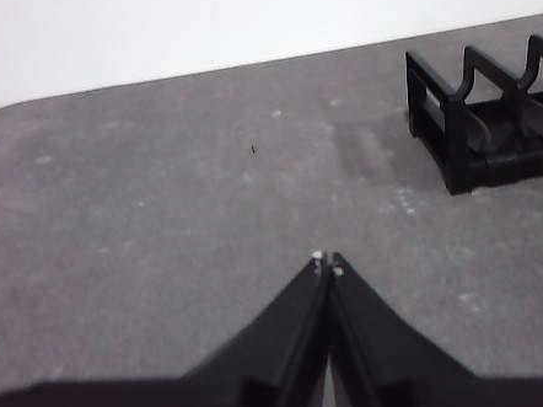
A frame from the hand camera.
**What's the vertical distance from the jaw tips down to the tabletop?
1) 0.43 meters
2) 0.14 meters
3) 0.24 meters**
2

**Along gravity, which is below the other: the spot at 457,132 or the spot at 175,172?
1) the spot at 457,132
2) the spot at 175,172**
2

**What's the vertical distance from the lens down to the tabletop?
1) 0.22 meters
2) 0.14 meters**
1

